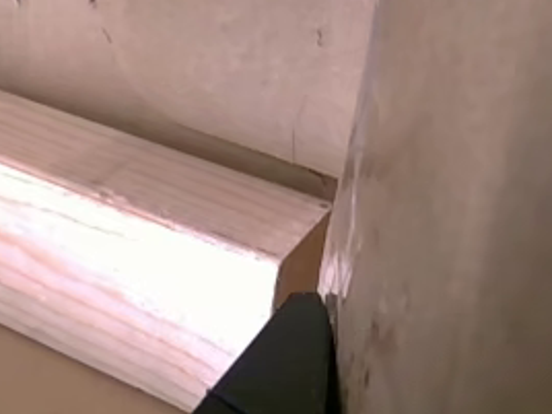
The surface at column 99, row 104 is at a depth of 25.0 cm.
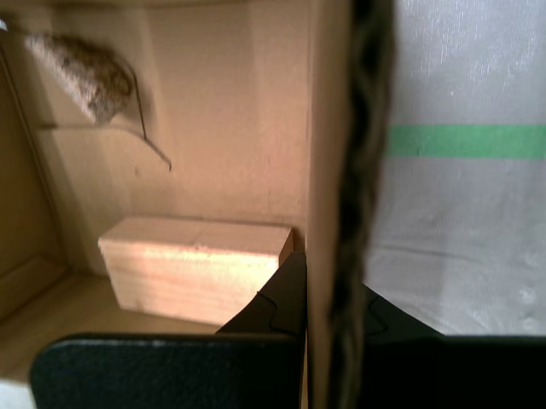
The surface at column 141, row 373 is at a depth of 3.5 cm.
